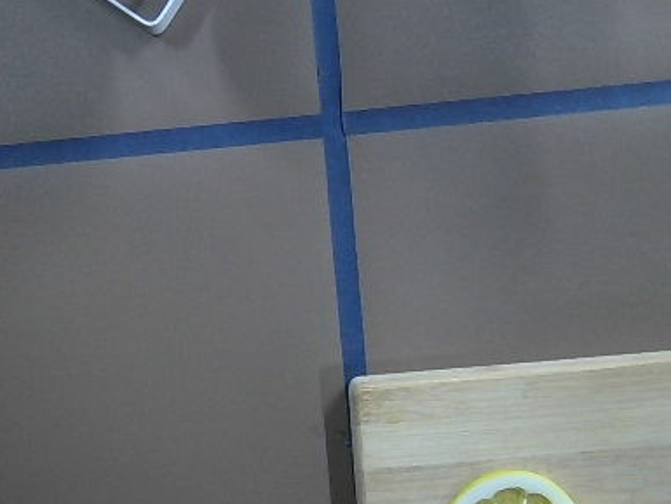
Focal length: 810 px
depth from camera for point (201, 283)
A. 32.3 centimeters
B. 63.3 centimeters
A.
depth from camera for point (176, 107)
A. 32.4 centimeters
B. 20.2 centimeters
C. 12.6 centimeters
A.
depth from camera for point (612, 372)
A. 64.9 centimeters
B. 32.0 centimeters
B.
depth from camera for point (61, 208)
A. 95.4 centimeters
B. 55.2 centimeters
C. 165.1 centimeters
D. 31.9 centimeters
D.
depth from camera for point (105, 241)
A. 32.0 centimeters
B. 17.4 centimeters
A.
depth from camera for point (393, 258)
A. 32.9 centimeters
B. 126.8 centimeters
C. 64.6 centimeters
A.
